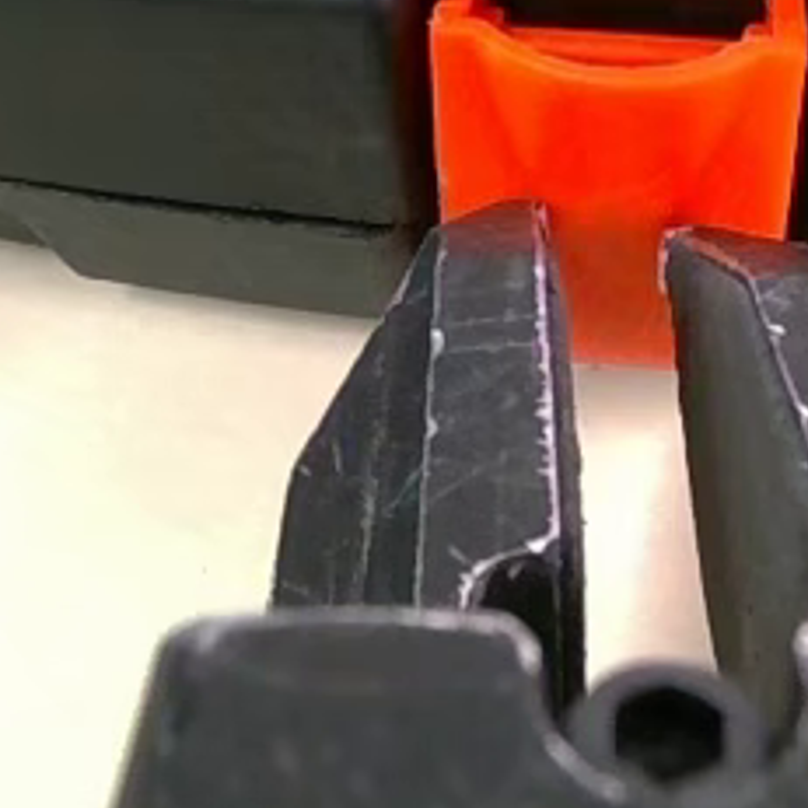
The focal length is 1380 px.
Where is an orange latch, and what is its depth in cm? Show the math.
Position in the image: (610, 103)
Edges: (436, 158), (799, 174)
Size in pixels = sqrt((799 - 436)^2 + (174 - 158)^2) = 363 px
Actual size ≈ 2.7 cm
Depth = focal length * actual size / size in pixels = 1380 * 2.7 / 363 = 10.3 cm
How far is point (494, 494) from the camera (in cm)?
6.5
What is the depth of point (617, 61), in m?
0.101
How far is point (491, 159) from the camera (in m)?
0.103
